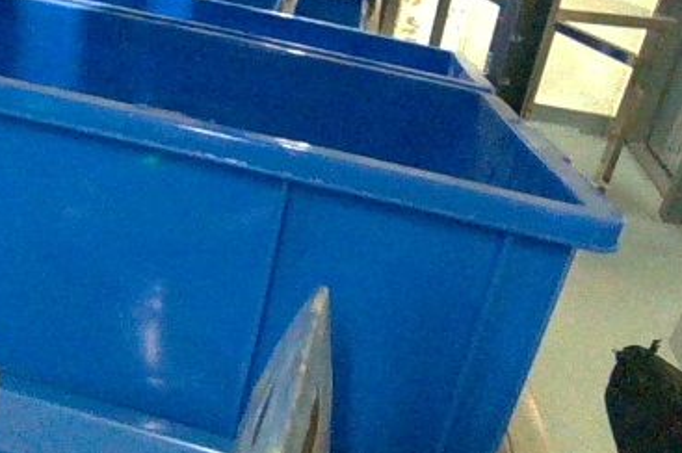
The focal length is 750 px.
What lateral correction lines the TCP up with the shallow blue plastic tray located at (149, 216)? (in inches) -> 2.1 inches to the left, approximately.
After going 6 inches forward, am I still short of the shallow blue plastic tray located at (149, 216)? Answer yes or no. -> Yes.
